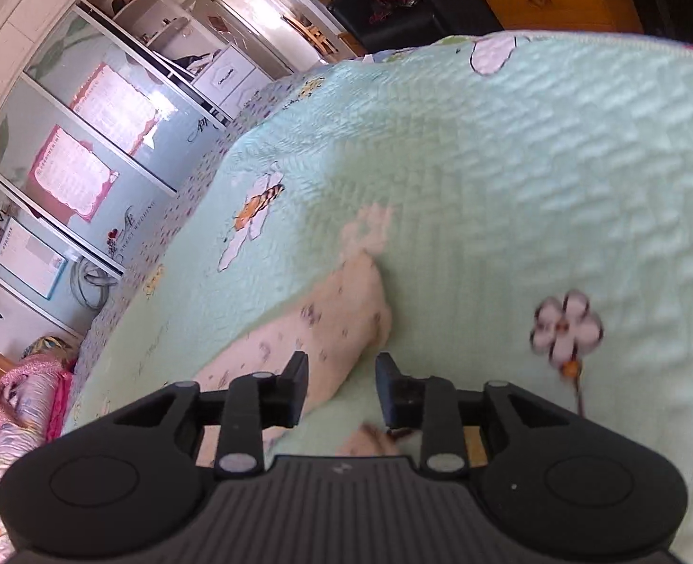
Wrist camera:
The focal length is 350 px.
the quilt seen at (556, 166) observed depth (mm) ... 155
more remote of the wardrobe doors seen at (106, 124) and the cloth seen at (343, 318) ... wardrobe doors
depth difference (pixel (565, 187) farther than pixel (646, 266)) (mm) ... 45
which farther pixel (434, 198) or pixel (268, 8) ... pixel (268, 8)
